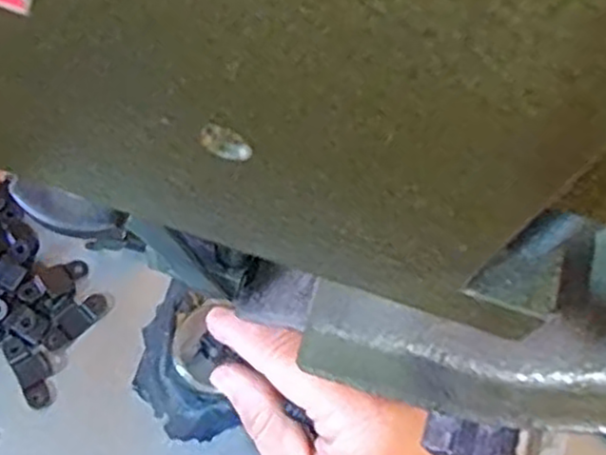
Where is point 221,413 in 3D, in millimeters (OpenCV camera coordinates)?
(-37, 84, 327)

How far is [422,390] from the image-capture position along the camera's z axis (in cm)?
15.4

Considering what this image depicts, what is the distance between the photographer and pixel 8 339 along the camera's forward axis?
0.33 meters

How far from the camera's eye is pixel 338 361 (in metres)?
0.17

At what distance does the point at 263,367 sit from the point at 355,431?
0.04 metres

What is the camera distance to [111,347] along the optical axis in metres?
0.33

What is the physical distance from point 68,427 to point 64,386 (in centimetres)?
1.8

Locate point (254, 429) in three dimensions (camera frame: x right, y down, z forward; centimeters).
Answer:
(-1.9, 7.6, 27.3)

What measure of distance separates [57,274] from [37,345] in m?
0.03

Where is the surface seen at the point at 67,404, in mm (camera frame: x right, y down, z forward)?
(-107, 80, 322)

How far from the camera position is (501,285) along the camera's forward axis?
0.349 ft

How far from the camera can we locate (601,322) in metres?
0.12

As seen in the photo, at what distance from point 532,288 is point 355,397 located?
0.473 feet

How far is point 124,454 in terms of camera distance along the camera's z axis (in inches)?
12.48

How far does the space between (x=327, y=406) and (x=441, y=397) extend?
104 millimetres

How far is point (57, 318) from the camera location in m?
0.33

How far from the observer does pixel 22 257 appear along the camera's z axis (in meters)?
0.34
